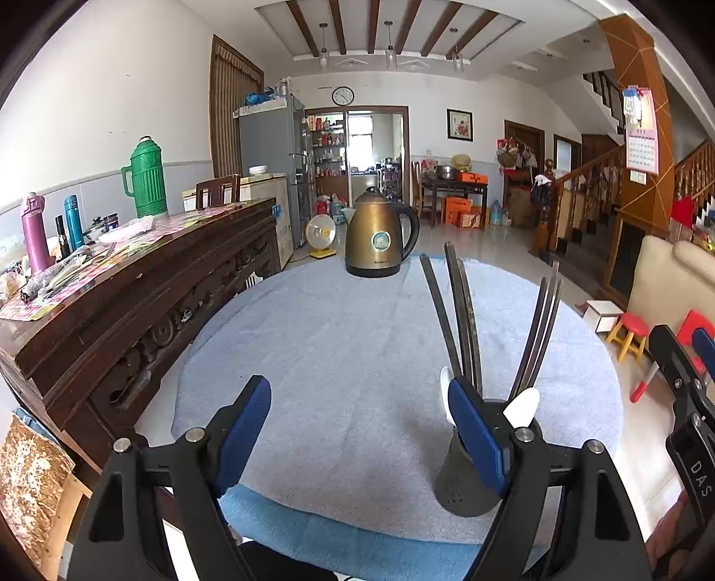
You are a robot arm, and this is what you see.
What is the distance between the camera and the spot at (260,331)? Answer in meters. 0.505 meters.
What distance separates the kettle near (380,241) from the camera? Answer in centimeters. 68.1 centimeters.
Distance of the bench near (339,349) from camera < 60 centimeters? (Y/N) Y.
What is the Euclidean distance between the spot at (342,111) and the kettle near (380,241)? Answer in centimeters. 426.6 centimeters.
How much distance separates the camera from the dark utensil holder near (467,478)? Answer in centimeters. 17.0 centimeters.
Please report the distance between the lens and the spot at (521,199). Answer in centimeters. 396.7 centimeters.
